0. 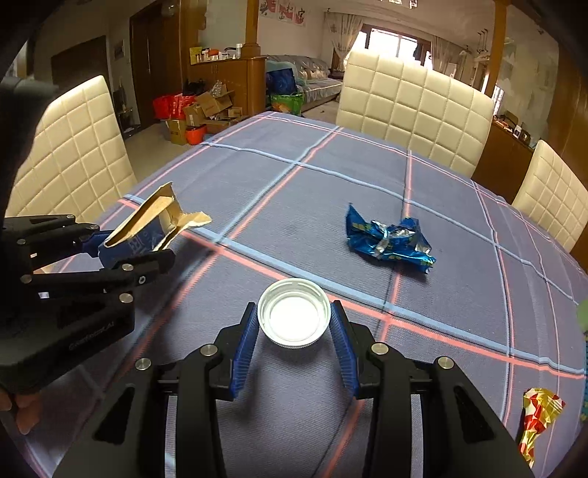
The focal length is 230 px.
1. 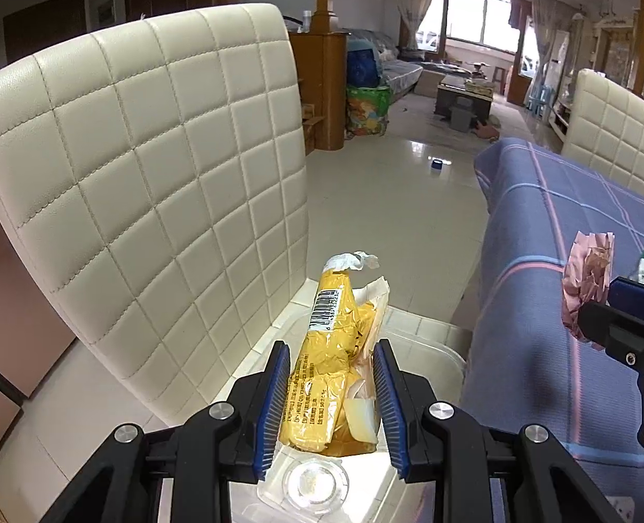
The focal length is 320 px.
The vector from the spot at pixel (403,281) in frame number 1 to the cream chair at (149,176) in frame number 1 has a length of 117.3 centimeters.
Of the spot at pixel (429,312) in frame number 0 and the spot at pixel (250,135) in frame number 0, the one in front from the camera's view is the spot at pixel (429,312) in frame number 0.
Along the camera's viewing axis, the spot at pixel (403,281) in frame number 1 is 131.0 centimeters out.
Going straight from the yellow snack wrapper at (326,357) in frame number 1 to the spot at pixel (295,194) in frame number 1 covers 39.4 centimeters.
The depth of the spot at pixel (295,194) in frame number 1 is 48.1 centimeters.
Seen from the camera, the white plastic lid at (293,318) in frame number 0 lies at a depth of 12.2 centimeters.
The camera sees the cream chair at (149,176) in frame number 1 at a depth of 26.3 centimeters.
